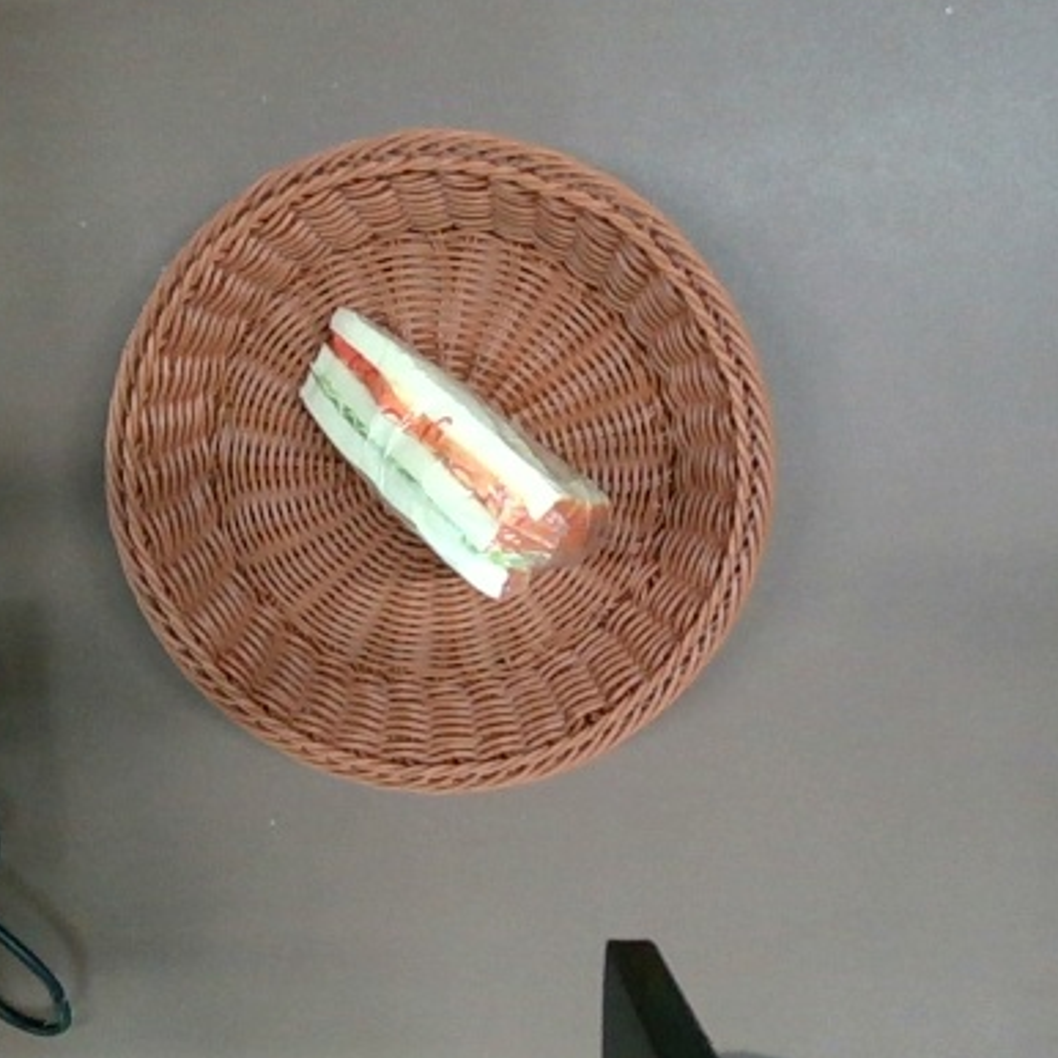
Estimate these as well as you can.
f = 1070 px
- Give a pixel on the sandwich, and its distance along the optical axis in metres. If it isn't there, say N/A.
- x=445, y=453, 0.418 meters
